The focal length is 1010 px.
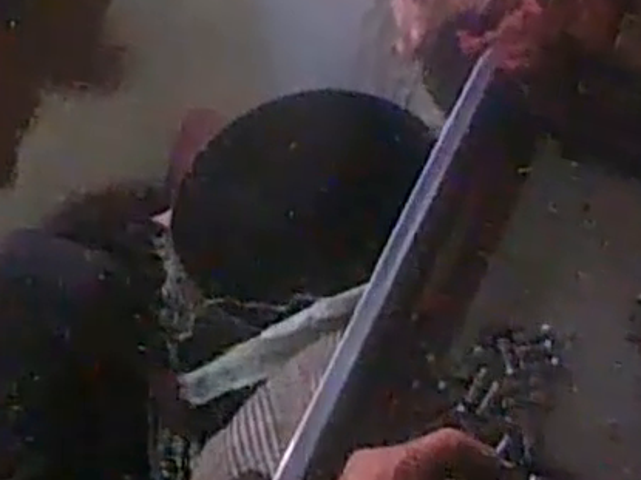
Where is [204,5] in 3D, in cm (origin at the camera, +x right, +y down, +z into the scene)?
(-14.0, -29.5, 134.8)

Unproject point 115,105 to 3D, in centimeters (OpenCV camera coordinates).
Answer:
(-24.5, -16.2, 131.6)

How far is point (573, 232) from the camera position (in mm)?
653

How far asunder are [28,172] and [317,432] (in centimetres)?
80.4

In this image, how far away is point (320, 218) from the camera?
2.541ft

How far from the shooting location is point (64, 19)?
128.4cm

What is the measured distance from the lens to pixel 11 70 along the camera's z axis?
125.5 centimetres

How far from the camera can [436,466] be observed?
19.65 inches

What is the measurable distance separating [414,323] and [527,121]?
0.523 ft

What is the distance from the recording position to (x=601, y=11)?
26.37 inches

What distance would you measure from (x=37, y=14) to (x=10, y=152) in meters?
0.16

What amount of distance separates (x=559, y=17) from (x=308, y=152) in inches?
8.70

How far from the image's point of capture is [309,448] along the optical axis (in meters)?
0.55

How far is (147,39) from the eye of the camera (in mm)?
1329

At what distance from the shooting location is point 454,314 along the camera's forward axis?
0.62 m

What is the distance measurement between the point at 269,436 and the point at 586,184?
0.27m

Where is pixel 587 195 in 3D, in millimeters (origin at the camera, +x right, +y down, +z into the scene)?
(179, -30, 661)
